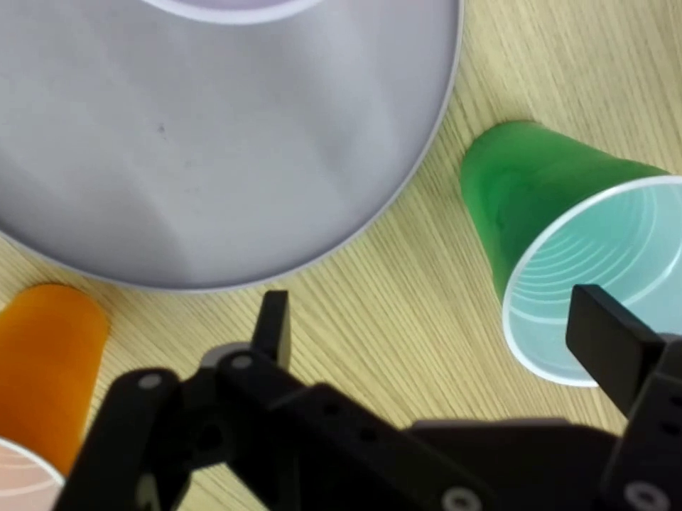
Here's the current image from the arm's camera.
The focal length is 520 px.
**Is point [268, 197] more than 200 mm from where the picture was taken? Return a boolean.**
True

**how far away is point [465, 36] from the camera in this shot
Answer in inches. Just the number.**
9.9

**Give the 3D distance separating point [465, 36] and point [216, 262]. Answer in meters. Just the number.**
0.176

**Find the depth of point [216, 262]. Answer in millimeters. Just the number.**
296

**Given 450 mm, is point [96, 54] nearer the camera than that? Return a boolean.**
True

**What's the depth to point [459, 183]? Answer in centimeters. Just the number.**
29.2

